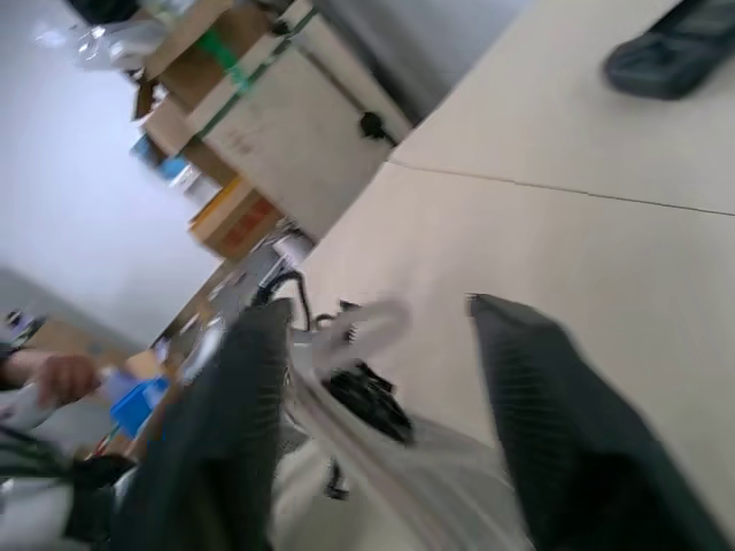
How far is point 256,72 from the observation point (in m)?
1.043

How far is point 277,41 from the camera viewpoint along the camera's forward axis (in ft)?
3.388

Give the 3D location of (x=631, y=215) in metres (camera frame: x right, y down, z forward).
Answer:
(0.204, -0.045, 0.337)

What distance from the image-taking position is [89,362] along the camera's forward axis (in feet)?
2.543

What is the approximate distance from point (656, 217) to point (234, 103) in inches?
37.62

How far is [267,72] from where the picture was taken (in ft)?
3.433

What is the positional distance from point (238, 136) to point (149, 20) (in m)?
0.302

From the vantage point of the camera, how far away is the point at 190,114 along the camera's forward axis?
3.368ft

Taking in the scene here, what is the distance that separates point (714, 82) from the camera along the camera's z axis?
361 mm

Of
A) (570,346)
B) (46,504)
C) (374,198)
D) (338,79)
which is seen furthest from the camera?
(338,79)

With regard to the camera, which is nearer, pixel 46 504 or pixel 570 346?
pixel 570 346

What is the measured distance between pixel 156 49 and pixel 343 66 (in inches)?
16.71

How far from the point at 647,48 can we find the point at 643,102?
46mm

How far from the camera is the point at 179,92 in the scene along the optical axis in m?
1.048

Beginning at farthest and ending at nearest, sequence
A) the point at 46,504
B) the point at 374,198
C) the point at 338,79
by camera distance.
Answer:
the point at 338,79 > the point at 374,198 > the point at 46,504

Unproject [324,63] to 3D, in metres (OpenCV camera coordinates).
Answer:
(-0.087, -0.514, 1.092)

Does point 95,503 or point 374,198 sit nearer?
point 95,503

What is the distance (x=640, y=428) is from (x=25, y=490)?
453mm

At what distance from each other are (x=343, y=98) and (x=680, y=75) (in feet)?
2.831

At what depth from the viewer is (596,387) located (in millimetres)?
68

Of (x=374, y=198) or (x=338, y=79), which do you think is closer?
(x=374, y=198)

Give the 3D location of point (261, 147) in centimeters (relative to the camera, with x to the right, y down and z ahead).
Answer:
(-24.0, -31.1, 109.7)

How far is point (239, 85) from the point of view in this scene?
1039 mm
